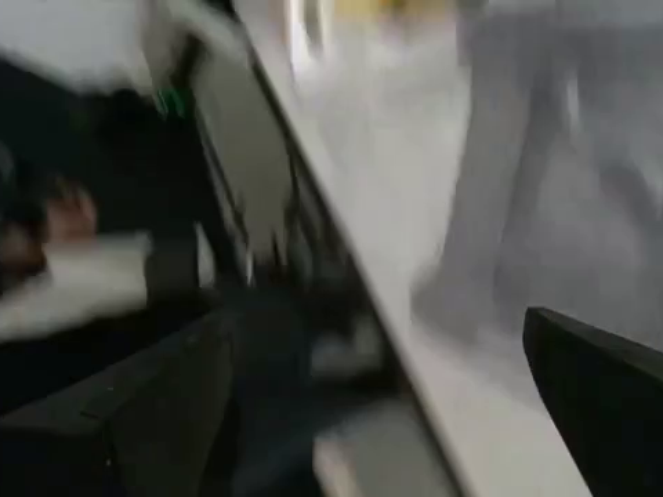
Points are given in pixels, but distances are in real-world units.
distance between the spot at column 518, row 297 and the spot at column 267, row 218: 35.4 cm
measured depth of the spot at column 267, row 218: 58.8 cm
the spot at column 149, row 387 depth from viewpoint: 6.9 cm
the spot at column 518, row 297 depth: 31.8 cm
